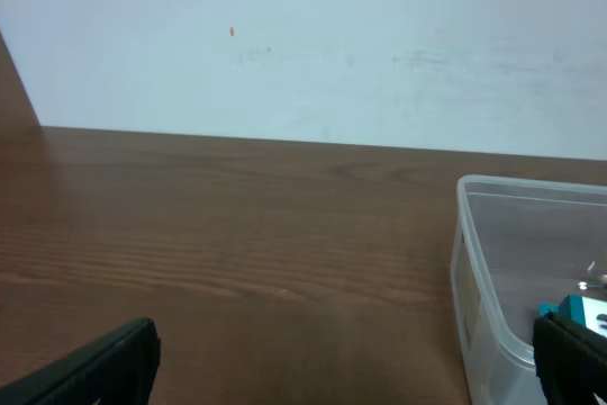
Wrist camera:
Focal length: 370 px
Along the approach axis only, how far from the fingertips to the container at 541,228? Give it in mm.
235 mm
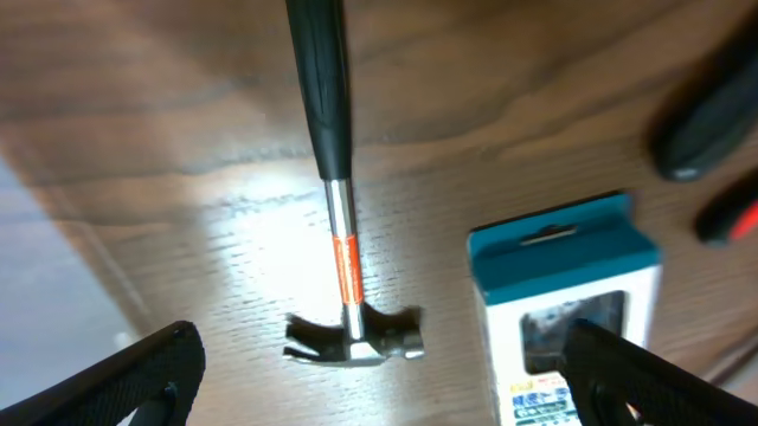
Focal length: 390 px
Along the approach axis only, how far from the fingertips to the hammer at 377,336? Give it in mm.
72 mm
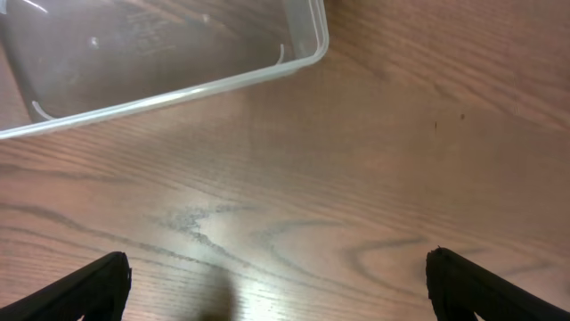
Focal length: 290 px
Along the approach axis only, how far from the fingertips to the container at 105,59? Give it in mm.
252 mm
